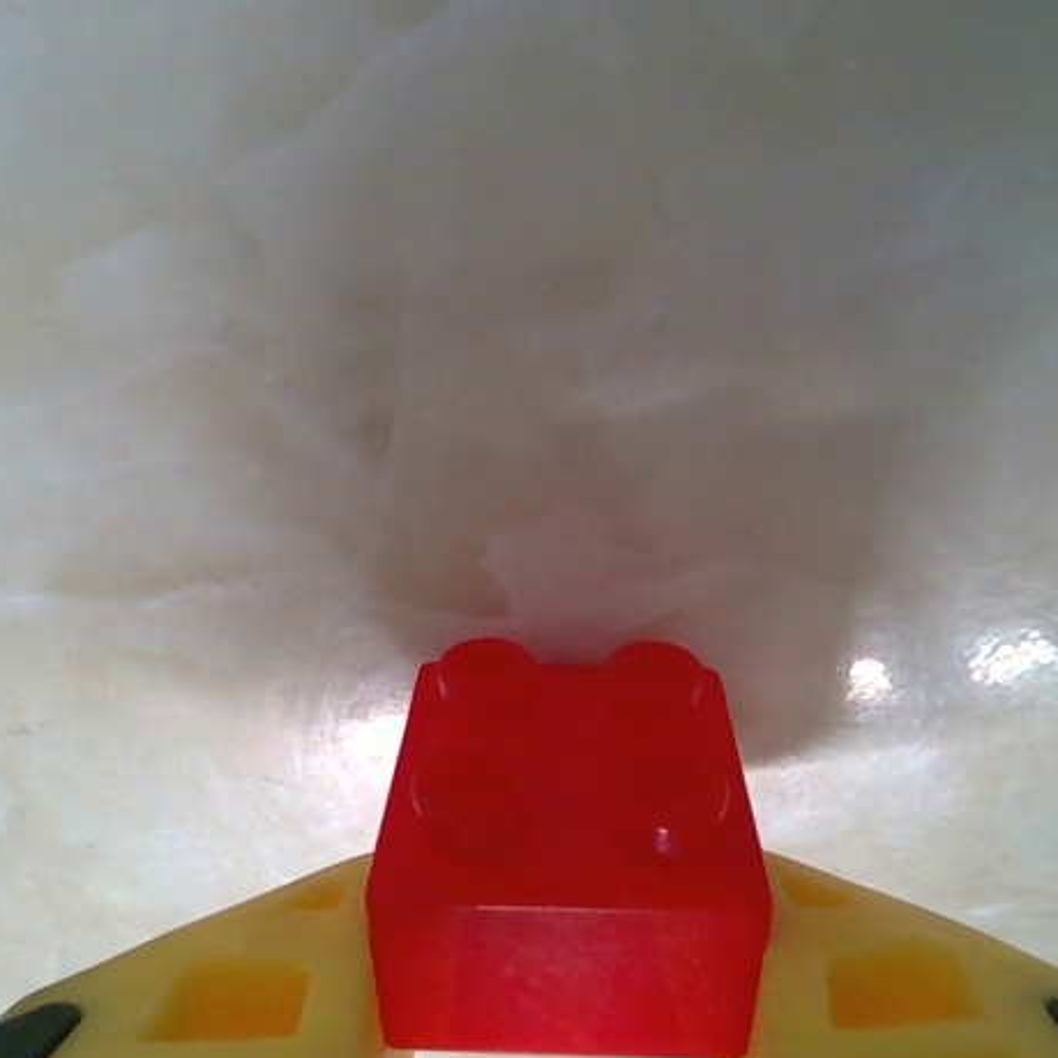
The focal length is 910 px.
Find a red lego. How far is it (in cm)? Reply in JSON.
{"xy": [570, 900], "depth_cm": 7.0}
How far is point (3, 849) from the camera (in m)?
0.122
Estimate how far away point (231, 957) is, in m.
0.070
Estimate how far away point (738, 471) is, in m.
0.086
